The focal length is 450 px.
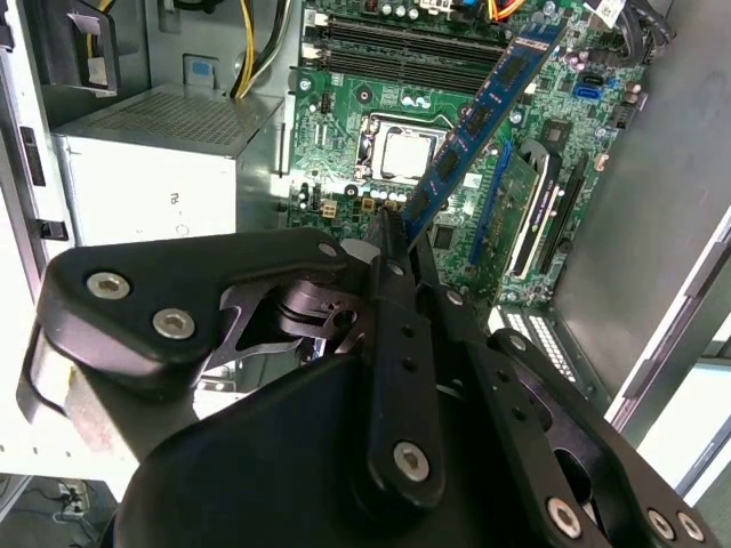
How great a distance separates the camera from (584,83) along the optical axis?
31.8 cm

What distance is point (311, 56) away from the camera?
0.30 m

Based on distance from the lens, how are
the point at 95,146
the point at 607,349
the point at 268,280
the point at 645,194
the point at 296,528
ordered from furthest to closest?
the point at 607,349
the point at 645,194
the point at 95,146
the point at 268,280
the point at 296,528

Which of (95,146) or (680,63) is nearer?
(95,146)

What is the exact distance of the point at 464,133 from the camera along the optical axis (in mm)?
160

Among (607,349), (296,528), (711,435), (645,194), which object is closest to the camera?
(296,528)

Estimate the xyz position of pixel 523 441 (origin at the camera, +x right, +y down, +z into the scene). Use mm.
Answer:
(28, 29, 78)

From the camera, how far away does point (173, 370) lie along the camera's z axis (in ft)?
0.23

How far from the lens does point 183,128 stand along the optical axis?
0.24 metres

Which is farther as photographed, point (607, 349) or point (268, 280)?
point (607, 349)

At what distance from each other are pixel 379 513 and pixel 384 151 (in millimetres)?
307

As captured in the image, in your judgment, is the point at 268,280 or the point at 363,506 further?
the point at 268,280

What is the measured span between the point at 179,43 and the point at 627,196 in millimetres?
339

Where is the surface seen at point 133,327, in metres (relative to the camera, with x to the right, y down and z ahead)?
(-0.036, 0.009, 0.070)

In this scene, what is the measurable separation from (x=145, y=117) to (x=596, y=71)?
0.30 meters

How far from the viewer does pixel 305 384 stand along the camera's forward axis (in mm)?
81

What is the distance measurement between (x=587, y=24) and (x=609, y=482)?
31.3 centimetres

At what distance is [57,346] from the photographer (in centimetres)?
7.2

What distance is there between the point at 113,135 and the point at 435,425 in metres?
0.21

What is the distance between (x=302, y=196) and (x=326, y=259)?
25.9 cm

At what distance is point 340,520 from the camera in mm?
61

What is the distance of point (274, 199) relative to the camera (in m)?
0.36

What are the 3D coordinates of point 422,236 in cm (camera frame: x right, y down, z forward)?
(2.0, -1.2, 16.0)
